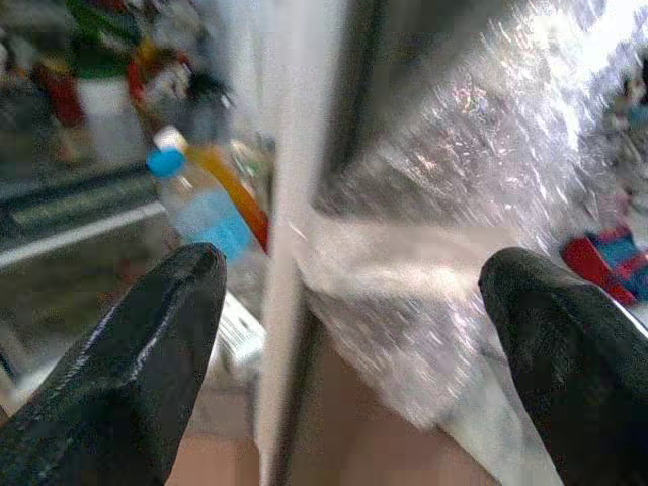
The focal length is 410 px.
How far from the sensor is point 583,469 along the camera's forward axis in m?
0.07

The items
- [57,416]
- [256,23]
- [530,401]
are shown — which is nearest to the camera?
[57,416]

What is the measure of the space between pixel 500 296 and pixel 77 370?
83 mm

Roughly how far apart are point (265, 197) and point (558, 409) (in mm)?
543

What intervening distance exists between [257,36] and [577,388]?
68.9 centimetres

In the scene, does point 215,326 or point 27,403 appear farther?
point 215,326

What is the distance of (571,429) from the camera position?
0.07 meters

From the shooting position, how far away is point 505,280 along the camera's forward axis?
0.297 ft

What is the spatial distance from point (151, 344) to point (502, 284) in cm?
7.3

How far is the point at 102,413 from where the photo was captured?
0.06m

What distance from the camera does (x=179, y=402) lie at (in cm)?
7.2

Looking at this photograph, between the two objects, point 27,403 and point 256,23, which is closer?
point 27,403

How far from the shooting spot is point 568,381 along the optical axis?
68 millimetres

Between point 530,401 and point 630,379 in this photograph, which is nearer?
point 630,379

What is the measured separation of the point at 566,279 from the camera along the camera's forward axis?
7.5 cm

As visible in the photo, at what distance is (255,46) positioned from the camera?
657 mm

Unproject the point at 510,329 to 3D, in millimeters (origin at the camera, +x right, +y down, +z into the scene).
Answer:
(41, 20, 88)

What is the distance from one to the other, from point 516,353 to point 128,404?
74 mm

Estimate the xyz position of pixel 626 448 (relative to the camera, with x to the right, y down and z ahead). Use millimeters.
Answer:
(44, 30, 59)

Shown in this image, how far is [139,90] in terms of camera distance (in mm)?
670

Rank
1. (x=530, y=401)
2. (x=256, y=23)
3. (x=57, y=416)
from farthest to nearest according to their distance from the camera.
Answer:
(x=256, y=23) → (x=530, y=401) → (x=57, y=416)

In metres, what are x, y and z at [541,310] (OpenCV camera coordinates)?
(0.040, 0.014, 0.075)

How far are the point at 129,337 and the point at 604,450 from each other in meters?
0.07
